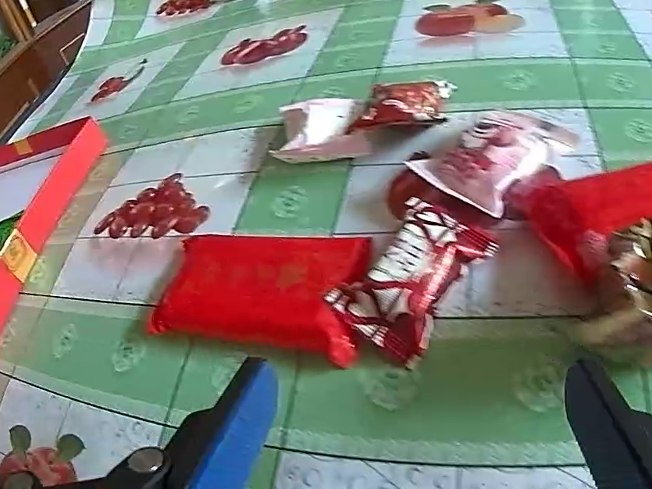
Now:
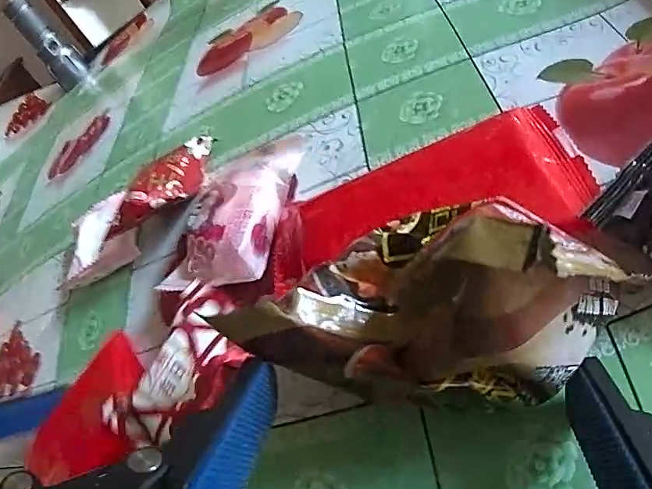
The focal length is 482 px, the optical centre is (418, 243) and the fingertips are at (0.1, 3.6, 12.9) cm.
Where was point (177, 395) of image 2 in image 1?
[417, 272]
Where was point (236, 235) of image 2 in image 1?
[500, 173]
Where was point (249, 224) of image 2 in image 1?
[515, 169]
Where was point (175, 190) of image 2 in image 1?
[429, 114]
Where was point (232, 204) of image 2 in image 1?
[510, 147]
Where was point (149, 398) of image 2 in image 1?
[386, 271]
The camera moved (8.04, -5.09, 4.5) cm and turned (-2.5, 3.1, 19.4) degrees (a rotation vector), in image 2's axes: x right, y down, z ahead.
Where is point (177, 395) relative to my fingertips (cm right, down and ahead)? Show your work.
Match in image 1: (417, 272)
Lens distortion: too large to triangulate
Depth ≈ 13.8 cm
Right of the camera ≈ -7.9 cm
Down from the camera ≈ 5.0 cm
From the fingertips = (right, down, depth) - fingertips = (-7.9, 5.0, 13.8) - (0.1, 3.6, 12.9) = (-8.0, 1.4, 0.9) cm
Between the fingers? no
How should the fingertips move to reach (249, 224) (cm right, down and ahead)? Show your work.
Match in image 1: (515, 169)
Lens distortion: small
Corrected for the turn = (515, 169) rotated by (2.5, -3.1, -19.4) degrees = (456, 125)
Parallax in x = 456 - 249 = 207 px
Pixels from centre = 456 - 418 = 38 px
Depth = (focal length * move right - pixels from centre * move ahead) / parallax = (482 * 8.04 - 38 * 4.5) / 207 = (3875.28 - 171) / 207 = 3704.28 / 207 = 17.9 cm
Right of the camera ≈ -6.6 cm
Down from the camera ≈ -0.7 cm
From the fingertips = (right, down, depth) - fingertips = (-6.6, -0.7, 17.9) - (0.1, 3.6, 12.9) = (-6.7, -4.3, 5.0) cm
Between the fingers? no
